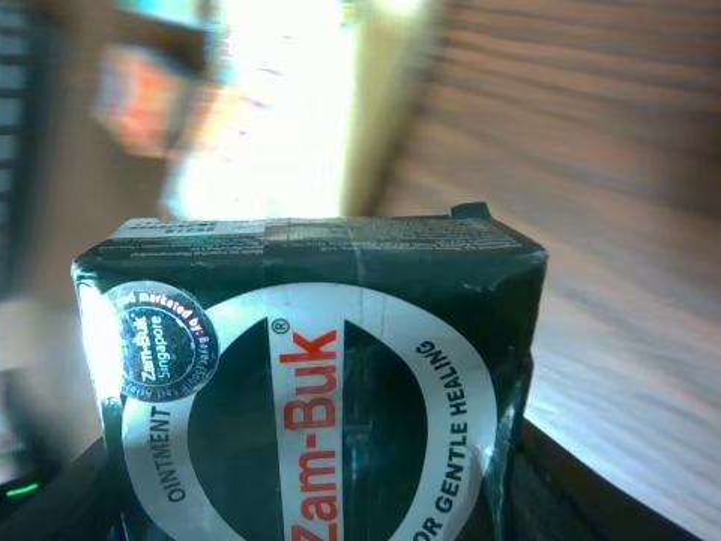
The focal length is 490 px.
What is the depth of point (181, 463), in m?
0.070
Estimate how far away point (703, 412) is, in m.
0.137
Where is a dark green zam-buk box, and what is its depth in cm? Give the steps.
Pixel: (310, 365)
Edge pixels: (93, 382), (530, 370)
Span in the image = √((530 - 93)² + (382 - 370)²) = 437 px
True span ≈ 6.0 cm
Depth = focal length × true span / span in the image = 490 × 6.0 / 437 = 6.7 cm
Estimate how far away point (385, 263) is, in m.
0.063
